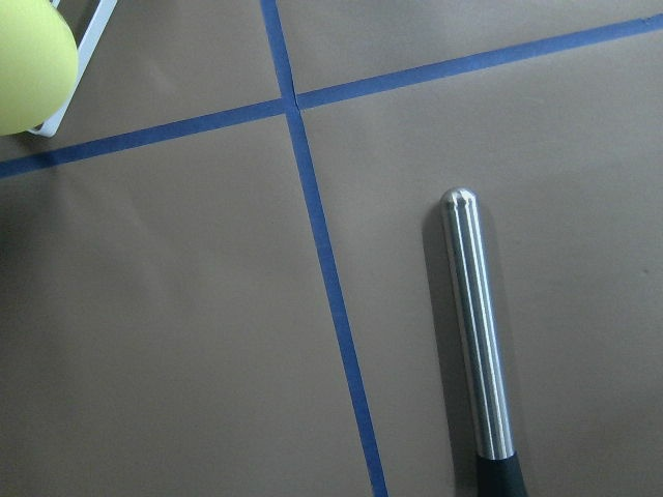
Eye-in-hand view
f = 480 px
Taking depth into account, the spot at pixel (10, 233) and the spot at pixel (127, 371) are 11.7 centimeters apart.
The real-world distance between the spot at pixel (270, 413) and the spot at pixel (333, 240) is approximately 12.4 centimeters.
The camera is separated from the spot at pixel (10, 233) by 31.1 centimeters.
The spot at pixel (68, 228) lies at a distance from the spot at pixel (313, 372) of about 18.6 centimeters.
